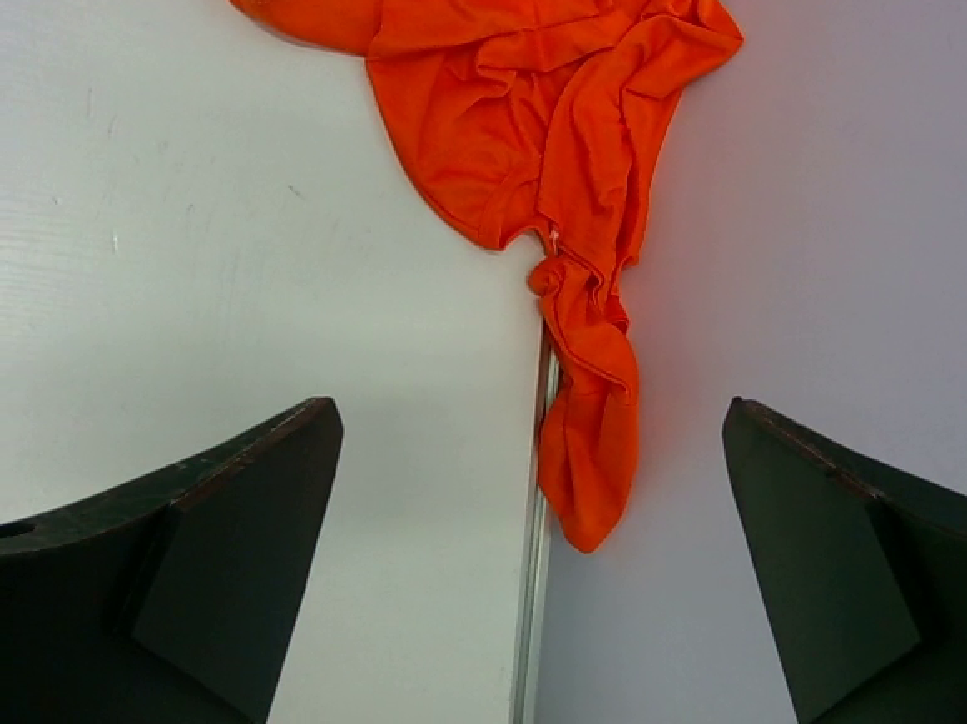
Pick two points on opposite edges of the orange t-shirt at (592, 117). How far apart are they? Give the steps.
Physical size ≈ 23.7 cm
Opposite edges: (438, 215), (738, 27)
Size in the image = √((738 - 438)² + (215 - 27)²) = 354 px
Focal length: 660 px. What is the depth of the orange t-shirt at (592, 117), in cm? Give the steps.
Depth = focal length · physical size / size in the image = 660 · 23.7 / 354 = 44.2 cm
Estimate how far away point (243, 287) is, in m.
0.343
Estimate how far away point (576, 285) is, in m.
0.433
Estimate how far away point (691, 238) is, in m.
0.453
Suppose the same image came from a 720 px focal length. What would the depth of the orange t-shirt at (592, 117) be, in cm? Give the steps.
Depth = focal length · physical size / size in the image = 720 · 23.7 / 354 = 48.2 cm
